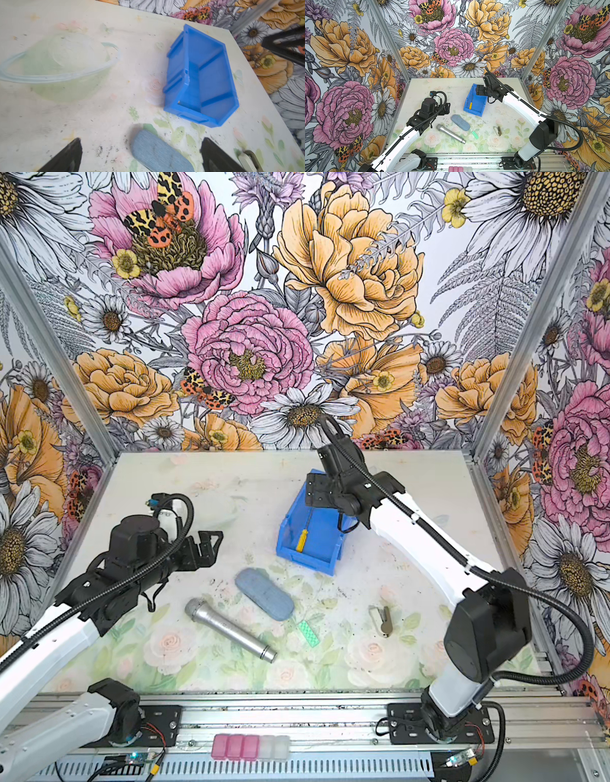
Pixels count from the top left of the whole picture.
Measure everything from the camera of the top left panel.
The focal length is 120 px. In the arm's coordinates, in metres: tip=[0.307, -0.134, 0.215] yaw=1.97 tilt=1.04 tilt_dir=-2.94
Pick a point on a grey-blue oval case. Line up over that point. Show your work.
Grey-blue oval case: at (160, 160)
Going straight down, the gripper lands at: (111, 153)
Offset right in the image ≈ 0.099 m
Offset up in the image ≈ -0.012 m
Image right, in the arm's axes = (cos(yaw), sin(yaw)) = (cos(1.97), sin(1.97)) = (-0.389, 0.921)
Image up, in the arm's axes = (-sin(yaw), cos(yaw)) = (-0.921, -0.389)
Move = offset right · image right + offset up · image up = 0.099 · (-0.389, 0.921) + (-0.012) · (-0.921, -0.389) = (-0.027, 0.096) m
Goal = tip + move = (0.307, -0.134) + (-0.027, 0.096) = (0.280, -0.038) m
Length of the move = √((-0.027)² + 0.096²) = 0.100 m
Lined up before moving (within 0.02 m)? 0.100 ≥ 0.02, so no
